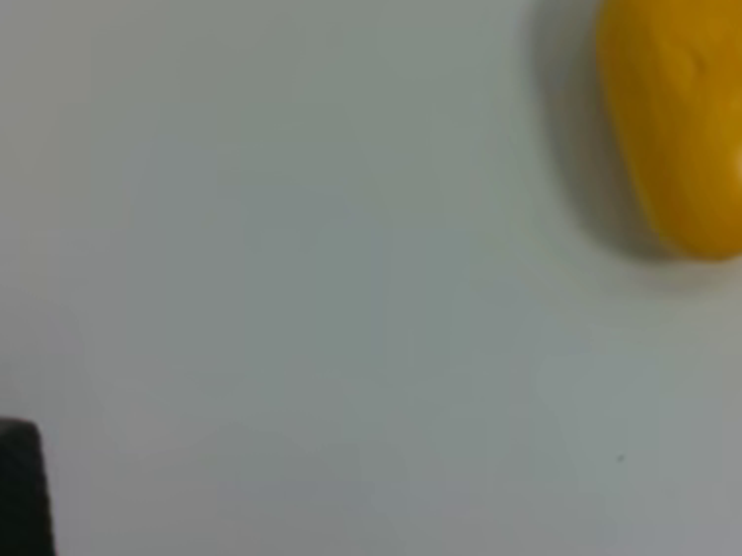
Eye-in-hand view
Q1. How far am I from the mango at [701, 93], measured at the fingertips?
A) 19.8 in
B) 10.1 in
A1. B

